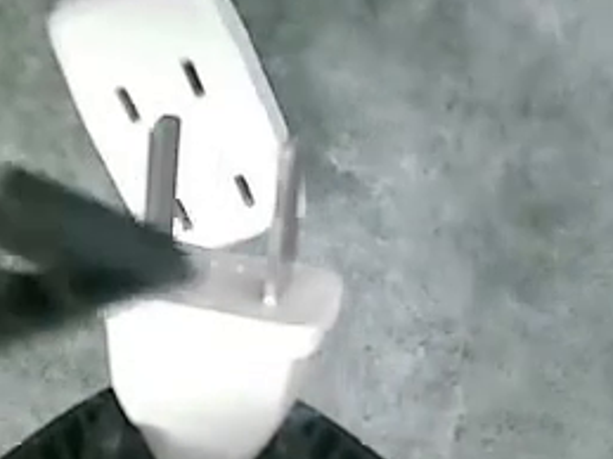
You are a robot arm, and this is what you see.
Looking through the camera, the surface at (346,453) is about 0.119 m away.
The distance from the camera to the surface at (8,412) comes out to 0.239 m.
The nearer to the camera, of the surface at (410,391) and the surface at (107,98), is the surface at (107,98).
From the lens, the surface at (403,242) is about 0.229 m away.
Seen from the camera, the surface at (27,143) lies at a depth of 0.213 m.
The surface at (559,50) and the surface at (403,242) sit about 0.050 m from each other.
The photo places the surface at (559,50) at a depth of 0.217 m.
